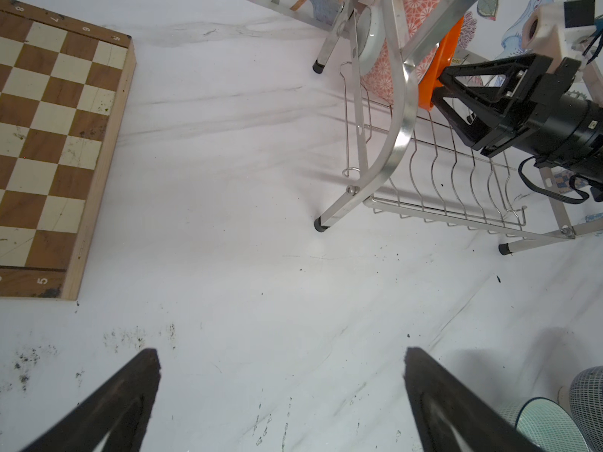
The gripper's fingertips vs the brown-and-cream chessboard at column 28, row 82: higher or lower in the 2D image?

Lower.

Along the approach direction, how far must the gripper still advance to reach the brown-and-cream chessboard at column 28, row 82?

17.7 centimeters.

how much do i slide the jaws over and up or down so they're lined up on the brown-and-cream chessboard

Left by 21.3 centimeters; up by 8.9 centimeters.

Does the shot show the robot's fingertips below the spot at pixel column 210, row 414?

No.

